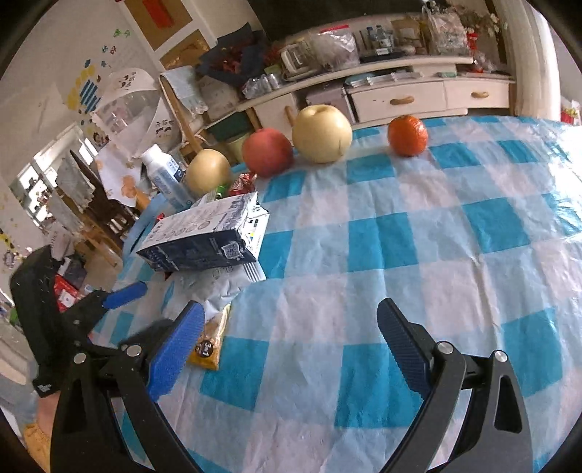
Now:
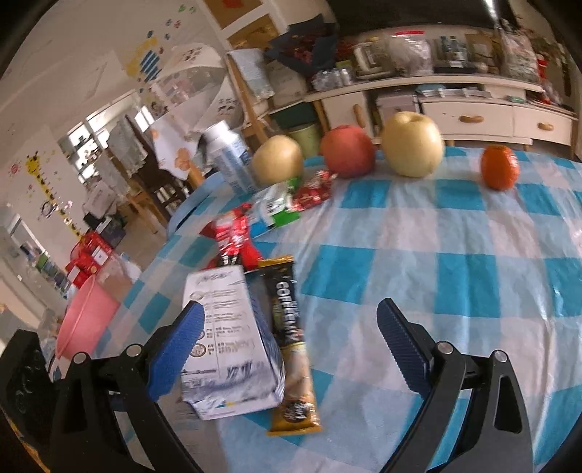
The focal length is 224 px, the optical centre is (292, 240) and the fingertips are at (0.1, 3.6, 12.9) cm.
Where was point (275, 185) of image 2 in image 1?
[207, 194]
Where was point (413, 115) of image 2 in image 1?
[320, 107]
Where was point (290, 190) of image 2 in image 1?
[217, 196]
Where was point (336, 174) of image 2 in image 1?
[257, 173]
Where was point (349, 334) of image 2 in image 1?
[276, 305]
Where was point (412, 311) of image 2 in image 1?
[329, 275]
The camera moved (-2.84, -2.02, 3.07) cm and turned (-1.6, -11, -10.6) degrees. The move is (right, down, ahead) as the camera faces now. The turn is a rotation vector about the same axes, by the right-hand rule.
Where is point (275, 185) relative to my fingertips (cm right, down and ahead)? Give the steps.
Match in image 1: (207, 194)
Lens distortion: too large to triangulate
Estimated depth ≈ 30.7 cm
Right of the camera ≈ -2.4 cm
Down from the camera ≈ -7.7 cm
From the fingertips = (right, down, depth) - fingertips = (-2.4, -7.7, 30.7) - (0.1, 3.6, 12.9) = (-2.5, -11.3, 17.8) cm
Is that point where the fingertips would close? no
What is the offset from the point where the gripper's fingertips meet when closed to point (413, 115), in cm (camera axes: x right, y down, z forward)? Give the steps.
Match in image 1: (320, 107)
Lens distortion: too large to triangulate
Estimated depth ≈ 20.3 cm
Right of the camera ≈ 14.1 cm
Down from the camera ≈ -14.5 cm
From the fingertips = (right, down, depth) - fingertips = (14.1, -14.5, 20.3) - (0.1, 3.6, 12.9) = (14.0, -18.1, 7.4) cm
Is that point where the fingertips would close? no
